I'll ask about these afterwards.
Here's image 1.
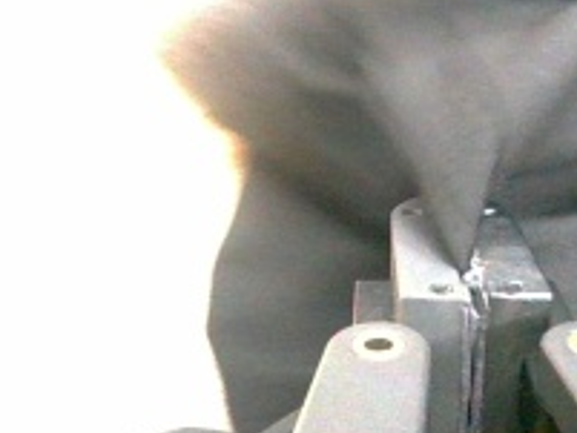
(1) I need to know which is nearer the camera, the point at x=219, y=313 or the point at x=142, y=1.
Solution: Depth-wise, of the point at x=219, y=313 and the point at x=142, y=1, the nearer is the point at x=219, y=313.
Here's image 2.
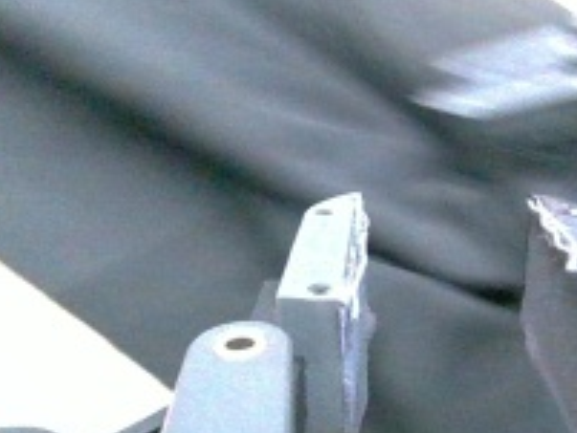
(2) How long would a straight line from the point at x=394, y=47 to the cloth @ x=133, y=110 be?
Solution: A string stretched from the point at x=394, y=47 to the cloth @ x=133, y=110 would measure 85 millimeters.
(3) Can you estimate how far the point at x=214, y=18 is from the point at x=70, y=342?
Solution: The Euclidean distance from the point at x=70, y=342 to the point at x=214, y=18 measures 105 millimeters.
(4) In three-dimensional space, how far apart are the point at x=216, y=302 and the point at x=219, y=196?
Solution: distance from the point at x=216, y=302 to the point at x=219, y=196 is roughly 29 millimeters
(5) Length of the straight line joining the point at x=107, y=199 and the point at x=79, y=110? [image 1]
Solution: distance from the point at x=107, y=199 to the point at x=79, y=110 is roughly 33 millimeters
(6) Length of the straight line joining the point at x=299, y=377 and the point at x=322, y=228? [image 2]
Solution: Straight-line distance, the point at x=299, y=377 to the point at x=322, y=228: 28 millimeters.
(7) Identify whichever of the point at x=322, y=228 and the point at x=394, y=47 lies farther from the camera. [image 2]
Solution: Of the point at x=322, y=228 and the point at x=394, y=47, the one with the larger depth is the point at x=394, y=47.
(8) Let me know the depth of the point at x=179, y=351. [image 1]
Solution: Measured from the camera, the point at x=179, y=351 is 174 millimeters away.
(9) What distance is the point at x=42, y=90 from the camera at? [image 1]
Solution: The point at x=42, y=90 lies at roughly 210 millimeters from the camera.
